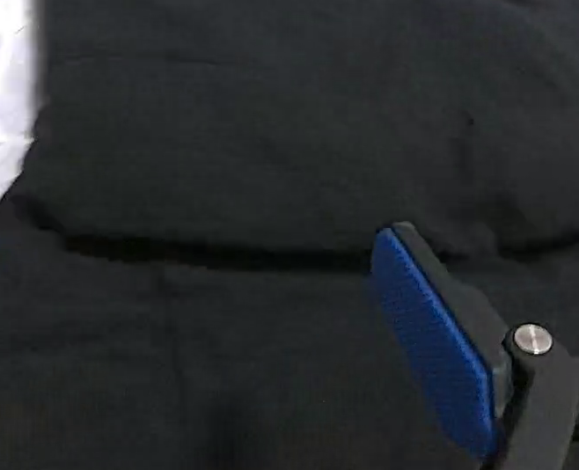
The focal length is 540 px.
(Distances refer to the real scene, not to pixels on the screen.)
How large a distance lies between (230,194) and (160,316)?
4.9 centimetres

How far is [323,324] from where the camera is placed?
0.661 ft

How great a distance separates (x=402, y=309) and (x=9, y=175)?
156mm

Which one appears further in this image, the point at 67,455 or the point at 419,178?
the point at 419,178

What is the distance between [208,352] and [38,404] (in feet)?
0.19

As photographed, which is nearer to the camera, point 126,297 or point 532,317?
point 126,297

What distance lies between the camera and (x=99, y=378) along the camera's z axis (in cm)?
16.4

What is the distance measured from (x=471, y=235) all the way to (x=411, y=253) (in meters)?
0.14

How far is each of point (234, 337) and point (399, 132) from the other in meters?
0.12

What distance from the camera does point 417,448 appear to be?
7.69 inches

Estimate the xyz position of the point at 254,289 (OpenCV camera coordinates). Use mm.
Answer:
(-12, 20, 195)

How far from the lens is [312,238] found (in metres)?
0.20

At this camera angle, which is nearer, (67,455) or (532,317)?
(67,455)

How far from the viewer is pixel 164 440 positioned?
165 mm

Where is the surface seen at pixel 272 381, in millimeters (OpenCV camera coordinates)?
(-4, 51, 186)

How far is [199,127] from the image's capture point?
19.5cm

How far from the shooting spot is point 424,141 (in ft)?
0.80

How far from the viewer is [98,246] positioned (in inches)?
7.10

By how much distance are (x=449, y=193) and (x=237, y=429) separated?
132 millimetres

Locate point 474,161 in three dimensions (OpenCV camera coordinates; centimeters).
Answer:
(8.9, -3.1, 24.9)

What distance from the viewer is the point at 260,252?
19.7cm
